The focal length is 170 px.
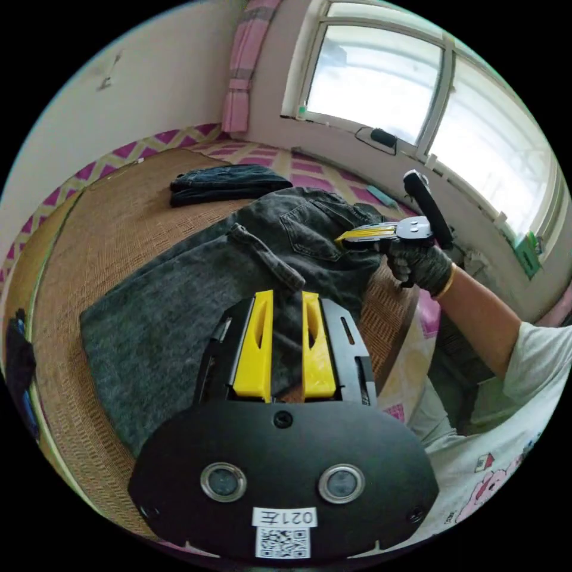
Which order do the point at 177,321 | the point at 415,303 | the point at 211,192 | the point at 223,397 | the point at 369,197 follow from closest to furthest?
the point at 223,397
the point at 177,321
the point at 415,303
the point at 211,192
the point at 369,197

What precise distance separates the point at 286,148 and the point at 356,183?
2.464ft

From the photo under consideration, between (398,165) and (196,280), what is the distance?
47.00 inches

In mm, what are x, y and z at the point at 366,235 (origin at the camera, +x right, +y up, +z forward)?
(130, 93, 260)

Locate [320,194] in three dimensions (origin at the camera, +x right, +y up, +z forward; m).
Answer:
(0.082, 0.258, 0.406)

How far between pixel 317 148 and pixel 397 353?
4.403 ft

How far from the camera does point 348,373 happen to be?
0.07 meters

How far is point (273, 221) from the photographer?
1.026 feet

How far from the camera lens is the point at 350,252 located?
1.011 ft

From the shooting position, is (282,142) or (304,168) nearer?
(304,168)

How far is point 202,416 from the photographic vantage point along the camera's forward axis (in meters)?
0.04

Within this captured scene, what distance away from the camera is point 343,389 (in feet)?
0.20

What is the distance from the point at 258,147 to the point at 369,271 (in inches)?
55.30

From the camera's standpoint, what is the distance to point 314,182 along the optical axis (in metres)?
0.63

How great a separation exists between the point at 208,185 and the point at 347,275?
0.44 meters

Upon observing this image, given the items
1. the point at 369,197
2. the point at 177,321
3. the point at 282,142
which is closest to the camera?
the point at 177,321

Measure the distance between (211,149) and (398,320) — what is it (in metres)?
1.52

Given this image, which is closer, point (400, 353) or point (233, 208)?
point (400, 353)

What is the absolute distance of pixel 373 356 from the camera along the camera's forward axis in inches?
8.64

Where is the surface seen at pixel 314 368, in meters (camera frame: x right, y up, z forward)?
(0.011, -0.035, 0.070)

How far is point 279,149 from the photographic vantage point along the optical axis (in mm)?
1046

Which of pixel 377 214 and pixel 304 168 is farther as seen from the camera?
pixel 304 168

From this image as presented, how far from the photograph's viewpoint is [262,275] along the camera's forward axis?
0.24m
